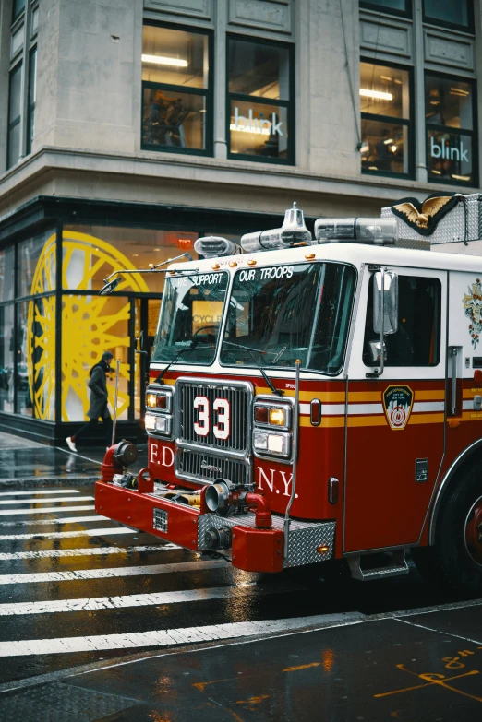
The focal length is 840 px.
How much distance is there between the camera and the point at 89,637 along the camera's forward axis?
5953mm

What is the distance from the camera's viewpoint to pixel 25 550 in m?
8.62

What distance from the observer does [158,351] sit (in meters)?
8.08

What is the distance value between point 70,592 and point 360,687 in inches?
124

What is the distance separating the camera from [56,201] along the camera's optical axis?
16703mm

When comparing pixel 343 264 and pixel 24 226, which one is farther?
pixel 24 226

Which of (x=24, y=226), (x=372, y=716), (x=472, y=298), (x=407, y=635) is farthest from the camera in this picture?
(x=24, y=226)

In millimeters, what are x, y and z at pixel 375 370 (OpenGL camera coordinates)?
(988, -68, -6188)

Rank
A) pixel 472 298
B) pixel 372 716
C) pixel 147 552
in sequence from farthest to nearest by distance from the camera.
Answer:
1. pixel 147 552
2. pixel 472 298
3. pixel 372 716

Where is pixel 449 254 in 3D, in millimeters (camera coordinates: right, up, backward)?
(1682, 858, -6797)

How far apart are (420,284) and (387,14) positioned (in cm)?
1567

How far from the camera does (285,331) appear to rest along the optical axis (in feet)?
21.2

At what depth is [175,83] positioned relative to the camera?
18047mm

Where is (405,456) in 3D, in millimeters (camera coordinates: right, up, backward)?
(1265, -737, -6457)

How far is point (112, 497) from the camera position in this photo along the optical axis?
24.3 feet

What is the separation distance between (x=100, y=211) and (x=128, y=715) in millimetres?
13796

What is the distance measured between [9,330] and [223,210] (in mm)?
6495

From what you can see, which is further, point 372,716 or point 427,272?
point 427,272

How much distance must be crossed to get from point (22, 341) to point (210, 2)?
8.70 metres

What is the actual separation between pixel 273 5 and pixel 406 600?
1554cm

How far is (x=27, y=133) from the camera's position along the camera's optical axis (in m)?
19.2

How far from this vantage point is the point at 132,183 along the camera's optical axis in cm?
1738

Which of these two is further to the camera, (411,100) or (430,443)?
(411,100)
